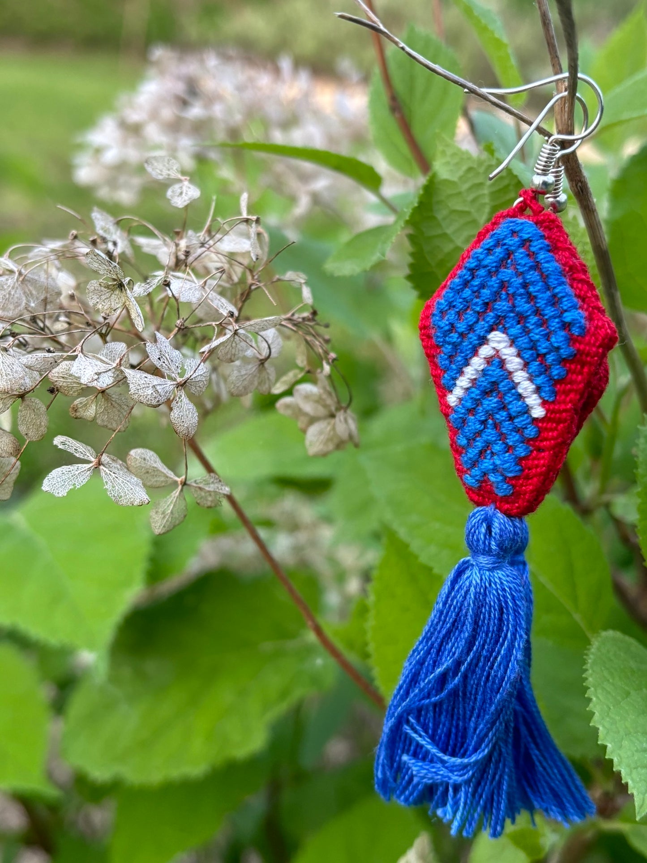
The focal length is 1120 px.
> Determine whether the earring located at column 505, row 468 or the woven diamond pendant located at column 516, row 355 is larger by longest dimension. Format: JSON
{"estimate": "earring"}
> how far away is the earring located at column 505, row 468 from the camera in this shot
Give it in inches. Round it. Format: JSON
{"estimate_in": 5}
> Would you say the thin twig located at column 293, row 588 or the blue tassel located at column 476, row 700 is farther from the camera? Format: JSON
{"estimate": "thin twig"}
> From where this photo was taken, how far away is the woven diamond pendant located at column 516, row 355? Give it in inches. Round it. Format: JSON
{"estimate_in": 5}
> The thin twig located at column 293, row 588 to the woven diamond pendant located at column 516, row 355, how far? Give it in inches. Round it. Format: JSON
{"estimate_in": 2}
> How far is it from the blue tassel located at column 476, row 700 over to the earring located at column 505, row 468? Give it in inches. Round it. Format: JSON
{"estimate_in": 1}
